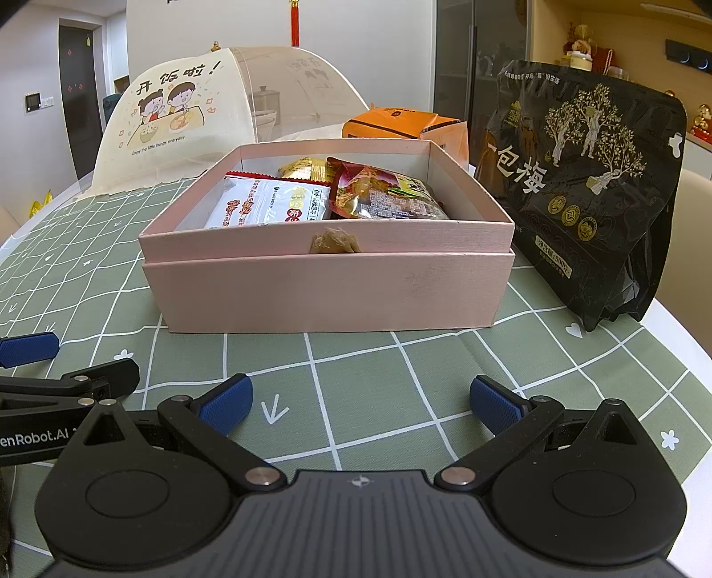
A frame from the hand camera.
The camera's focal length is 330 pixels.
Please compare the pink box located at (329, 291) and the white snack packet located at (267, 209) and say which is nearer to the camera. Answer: pink box
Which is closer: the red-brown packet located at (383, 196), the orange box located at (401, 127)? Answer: red-brown packet
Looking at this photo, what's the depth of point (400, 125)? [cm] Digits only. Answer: 35.8
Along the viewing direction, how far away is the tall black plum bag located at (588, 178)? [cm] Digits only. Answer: 17.5
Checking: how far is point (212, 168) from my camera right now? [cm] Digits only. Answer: 23.3
